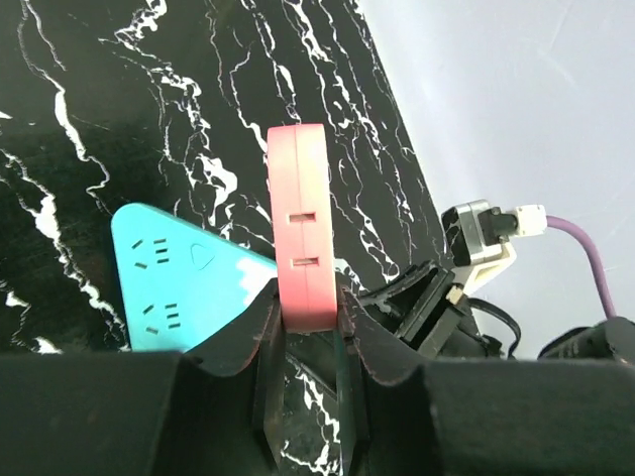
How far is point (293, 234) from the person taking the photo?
10.7cm

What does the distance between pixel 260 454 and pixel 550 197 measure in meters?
0.46

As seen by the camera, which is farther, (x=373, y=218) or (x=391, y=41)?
(x=391, y=41)

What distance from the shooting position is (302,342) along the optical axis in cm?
24.3

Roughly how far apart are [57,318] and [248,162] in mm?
185

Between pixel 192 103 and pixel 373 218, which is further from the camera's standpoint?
pixel 373 218

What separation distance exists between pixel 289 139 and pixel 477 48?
1.365 feet

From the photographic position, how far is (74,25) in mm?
275

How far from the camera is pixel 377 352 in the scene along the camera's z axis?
82 mm

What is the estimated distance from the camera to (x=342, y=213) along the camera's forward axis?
401 mm

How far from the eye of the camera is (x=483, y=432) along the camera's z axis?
30 millimetres

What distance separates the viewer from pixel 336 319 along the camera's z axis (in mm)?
114

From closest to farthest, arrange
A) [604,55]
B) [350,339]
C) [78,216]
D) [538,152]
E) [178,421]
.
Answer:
[178,421] < [350,339] < [78,216] < [604,55] < [538,152]

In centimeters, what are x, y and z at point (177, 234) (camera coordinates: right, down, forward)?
(-9.0, -0.2, 25.2)

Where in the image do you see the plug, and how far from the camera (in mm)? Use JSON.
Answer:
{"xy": [302, 229], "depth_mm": 107}

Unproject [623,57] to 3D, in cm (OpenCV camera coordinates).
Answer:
(27.5, -16.2, 35.2)

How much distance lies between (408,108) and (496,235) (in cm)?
28.9

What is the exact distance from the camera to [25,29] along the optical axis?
257 millimetres
